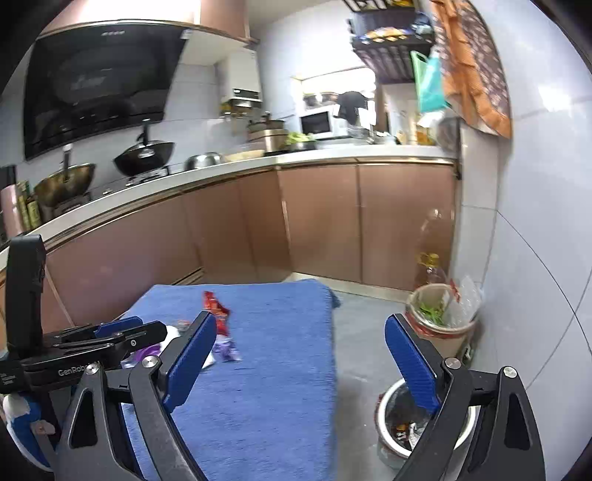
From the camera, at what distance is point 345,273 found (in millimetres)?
1256

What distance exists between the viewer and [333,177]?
106.2cm

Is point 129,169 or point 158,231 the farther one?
point 129,169

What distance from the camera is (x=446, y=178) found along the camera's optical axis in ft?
2.57

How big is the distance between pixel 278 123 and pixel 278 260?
984mm

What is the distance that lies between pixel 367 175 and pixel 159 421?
1.06 metres

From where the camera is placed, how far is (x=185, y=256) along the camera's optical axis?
0.80 m

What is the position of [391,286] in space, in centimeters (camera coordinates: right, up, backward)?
(47.2, -17.9, -112.7)

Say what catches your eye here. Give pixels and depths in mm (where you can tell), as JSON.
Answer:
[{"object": "red wrapper", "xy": [217, 309]}, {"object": "white-rimmed trash bin", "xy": [389, 403], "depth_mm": 428}, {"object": "clear bag", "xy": [466, 303]}, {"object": "oil bottle", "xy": [429, 266], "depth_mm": 873}]

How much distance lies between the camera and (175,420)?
243mm

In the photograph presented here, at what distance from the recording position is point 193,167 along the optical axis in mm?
1058

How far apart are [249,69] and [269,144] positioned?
0.75 meters

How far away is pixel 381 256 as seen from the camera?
3.589 ft

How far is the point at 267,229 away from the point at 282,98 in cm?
117.7

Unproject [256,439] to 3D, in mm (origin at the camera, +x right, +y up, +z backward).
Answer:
(-61, -252, -226)

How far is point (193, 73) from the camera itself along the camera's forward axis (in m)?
1.11

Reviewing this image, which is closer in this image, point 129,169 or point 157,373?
point 157,373

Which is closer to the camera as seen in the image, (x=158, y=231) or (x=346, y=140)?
(x=158, y=231)
